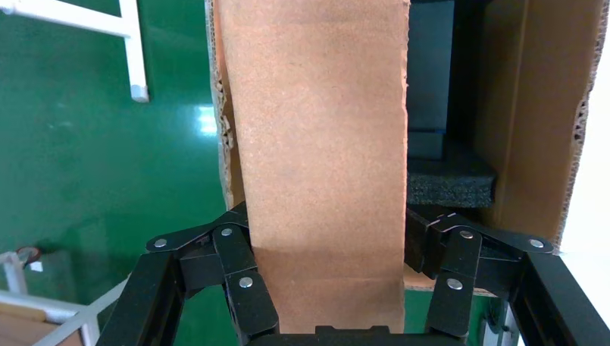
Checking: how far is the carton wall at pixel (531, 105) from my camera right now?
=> 32.8 cm.
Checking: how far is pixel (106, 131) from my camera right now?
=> 139.3 cm.
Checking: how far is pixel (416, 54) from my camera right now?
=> 47.7 cm.
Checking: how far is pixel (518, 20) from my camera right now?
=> 36.7 cm.
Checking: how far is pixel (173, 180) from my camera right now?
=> 138.3 cm.
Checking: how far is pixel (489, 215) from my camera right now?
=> 42.2 cm.
